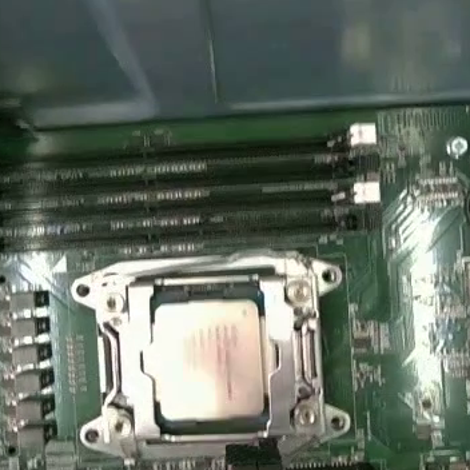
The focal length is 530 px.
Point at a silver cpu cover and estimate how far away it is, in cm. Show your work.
Position in the image: (208, 350)
Edge pixels: (100, 363), (319, 350)
Span in pixels = sqrt((319 - 100)^2 + (363 - 350)^2) = 219 px
Physical span: about 8.2 cm
Distance = focal length * physical span / span in pixels = 530 * 8.2 / 219 = 19.8 cm
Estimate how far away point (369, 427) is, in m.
0.202
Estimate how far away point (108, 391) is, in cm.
19.8
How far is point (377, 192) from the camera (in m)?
0.185
